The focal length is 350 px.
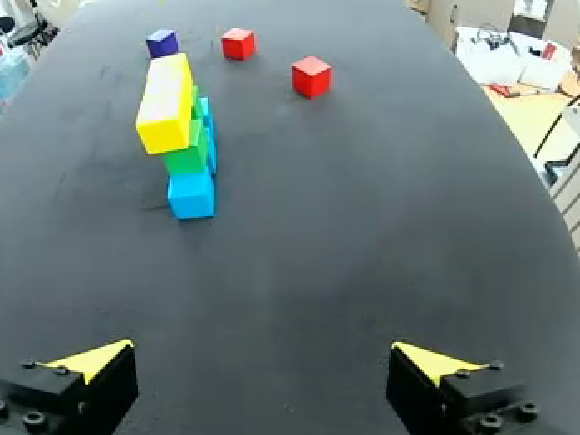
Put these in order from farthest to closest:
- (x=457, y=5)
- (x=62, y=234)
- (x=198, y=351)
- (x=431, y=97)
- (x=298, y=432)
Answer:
1. (x=457, y=5)
2. (x=431, y=97)
3. (x=62, y=234)
4. (x=198, y=351)
5. (x=298, y=432)

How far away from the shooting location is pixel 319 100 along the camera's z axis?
0.362 m

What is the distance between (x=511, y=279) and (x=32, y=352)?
0.392 m

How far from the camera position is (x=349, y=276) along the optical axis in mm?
250

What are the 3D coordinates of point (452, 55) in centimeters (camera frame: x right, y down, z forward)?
(24.1, -23.4, 43.2)

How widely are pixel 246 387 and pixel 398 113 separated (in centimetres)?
30.0

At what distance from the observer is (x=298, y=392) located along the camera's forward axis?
0.204 meters

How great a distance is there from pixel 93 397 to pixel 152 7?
0.701m

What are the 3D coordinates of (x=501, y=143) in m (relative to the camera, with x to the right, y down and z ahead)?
(0.235, -0.081, 0.331)

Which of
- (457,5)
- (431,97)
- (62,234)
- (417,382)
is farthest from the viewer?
(457,5)

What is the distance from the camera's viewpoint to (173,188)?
257mm

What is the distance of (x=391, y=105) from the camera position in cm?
35.9

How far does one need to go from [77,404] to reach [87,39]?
662 mm

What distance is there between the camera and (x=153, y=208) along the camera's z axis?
285mm

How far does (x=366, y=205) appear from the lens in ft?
0.934

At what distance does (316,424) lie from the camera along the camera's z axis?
192 mm

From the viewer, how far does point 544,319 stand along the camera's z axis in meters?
0.222

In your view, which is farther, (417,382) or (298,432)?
(298,432)

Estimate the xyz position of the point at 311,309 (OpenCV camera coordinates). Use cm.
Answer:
(1.5, 6.4, 23.6)

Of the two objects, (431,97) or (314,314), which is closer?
(314,314)

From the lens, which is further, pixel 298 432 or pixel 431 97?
pixel 431 97

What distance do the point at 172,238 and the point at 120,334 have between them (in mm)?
87

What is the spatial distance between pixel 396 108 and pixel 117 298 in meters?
0.328
